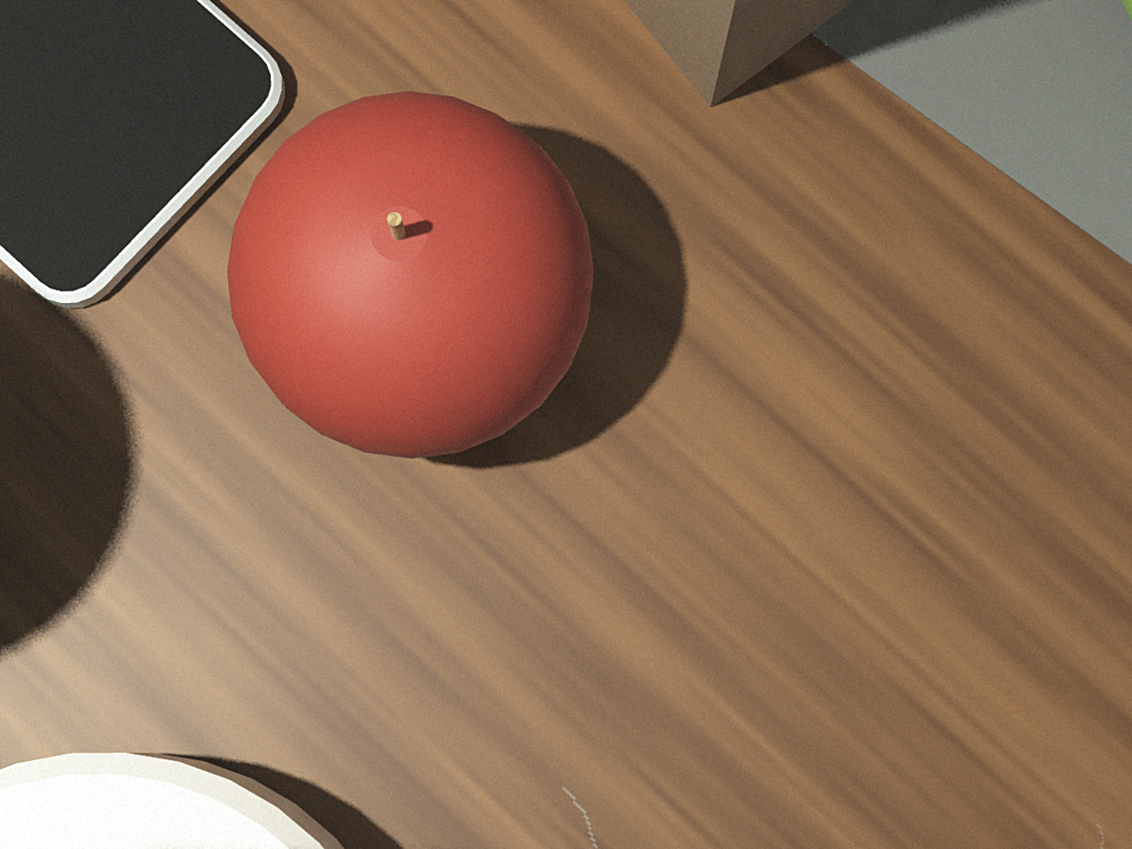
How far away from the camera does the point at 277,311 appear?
373 mm

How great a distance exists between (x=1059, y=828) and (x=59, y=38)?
0.873ft

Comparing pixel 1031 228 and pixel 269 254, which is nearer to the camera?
pixel 269 254

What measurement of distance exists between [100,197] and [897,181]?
0.169 metres

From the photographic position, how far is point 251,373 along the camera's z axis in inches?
16.86

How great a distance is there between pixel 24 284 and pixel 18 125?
3.3 centimetres

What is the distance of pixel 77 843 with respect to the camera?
0.378 metres

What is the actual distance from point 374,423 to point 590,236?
79mm

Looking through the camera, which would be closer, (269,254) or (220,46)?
(269,254)

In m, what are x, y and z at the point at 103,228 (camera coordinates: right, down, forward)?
(-0.097, -0.041, 0.425)

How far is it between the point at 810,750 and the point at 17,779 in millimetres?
157

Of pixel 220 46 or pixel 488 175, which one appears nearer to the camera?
pixel 488 175

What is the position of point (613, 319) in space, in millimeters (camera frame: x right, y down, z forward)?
(10, -22, 430)

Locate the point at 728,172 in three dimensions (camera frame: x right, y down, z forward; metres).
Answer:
(0.035, -0.054, 0.435)

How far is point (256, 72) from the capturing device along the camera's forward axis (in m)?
0.430

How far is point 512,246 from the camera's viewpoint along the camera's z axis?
0.370m

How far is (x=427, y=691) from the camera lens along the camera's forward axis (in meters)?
0.418

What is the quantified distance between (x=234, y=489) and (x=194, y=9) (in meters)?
0.103

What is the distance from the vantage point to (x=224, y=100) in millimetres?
429

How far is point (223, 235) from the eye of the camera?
1.420ft

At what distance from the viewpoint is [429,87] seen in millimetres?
438
